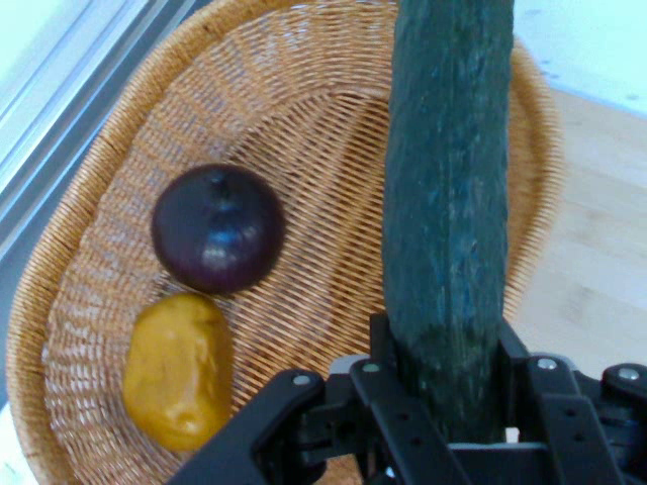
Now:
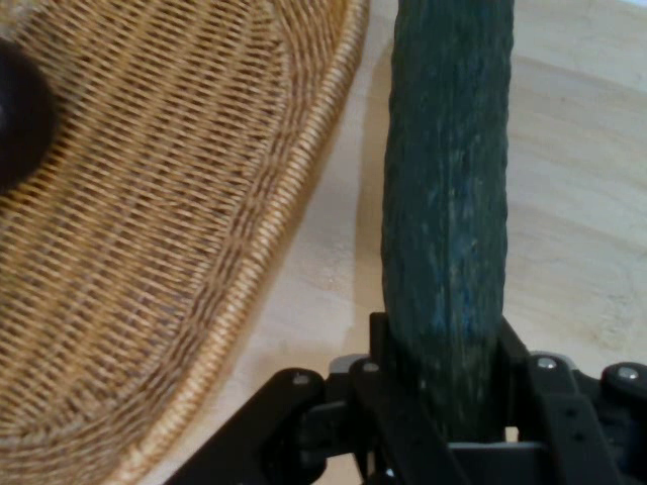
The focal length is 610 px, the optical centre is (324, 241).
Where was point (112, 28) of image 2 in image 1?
[315, 150]
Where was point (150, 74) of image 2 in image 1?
[349, 192]
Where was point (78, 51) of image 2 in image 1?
[288, 168]
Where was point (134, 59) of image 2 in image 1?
[336, 178]
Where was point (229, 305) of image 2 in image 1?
hidden
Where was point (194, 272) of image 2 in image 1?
hidden
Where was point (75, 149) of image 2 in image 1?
[291, 250]
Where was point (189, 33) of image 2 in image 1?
[379, 159]
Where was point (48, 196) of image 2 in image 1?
[271, 287]
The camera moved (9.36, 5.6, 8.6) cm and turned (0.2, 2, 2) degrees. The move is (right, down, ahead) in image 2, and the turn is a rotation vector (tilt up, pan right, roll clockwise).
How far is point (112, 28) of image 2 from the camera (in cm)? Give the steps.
Match in image 1: (315, 150)
Lens distortion: small
Corrected for the turn = (315, 150) rotated by (-0.2, -2, -2) degrees = (291, 153)
Disparity in x = 291 - 112 = 179 px
Pixels from centre = 291 - 324 = -33 px
Depth = (focal length × move right - pixels from centre × move ahead) / disparity = (610 × 9.36 - (-33) × 8.6) / 179 = (5709.6 - (-283.8)) / 179 = 5993.4 / 179 = 33.5 cm
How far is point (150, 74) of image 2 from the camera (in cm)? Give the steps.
Match in image 1: (349, 192)
Lens distortion: small
Corrected for the turn = (349, 192) rotated by (-0.2, -2, -2) degrees = (326, 194)
Disparity in x = 326 - 150 = 176 px
Pixels from centre = 326 - 324 = 2 px
Depth = (focal length × move right - pixels from centre × move ahead) / disparity = (610 × 9.36 - 2 × 8.6) / 176 = (5709.6 - 17.2) / 176 = 5692.4 / 176 = 32.3 cm
